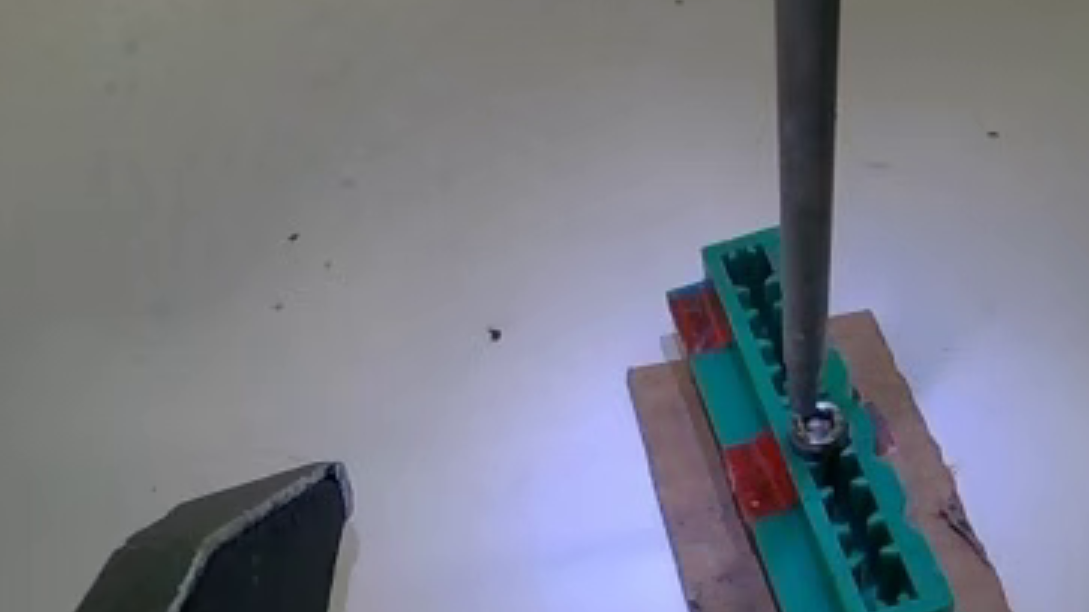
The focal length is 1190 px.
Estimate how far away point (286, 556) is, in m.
0.090
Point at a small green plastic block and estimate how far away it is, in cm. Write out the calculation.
Pixel: (856, 580)
Endpoints: (747, 520), (884, 458)
Size in the image = √((884 - 747)² + (520 - 458)²) = 150 px
Actual size ≈ 1.4 cm
Distance = focal length · actual size / size in the image = 1190 · 1.4 / 150 = 11.1 cm
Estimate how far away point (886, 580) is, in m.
0.102
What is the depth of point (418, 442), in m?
0.126
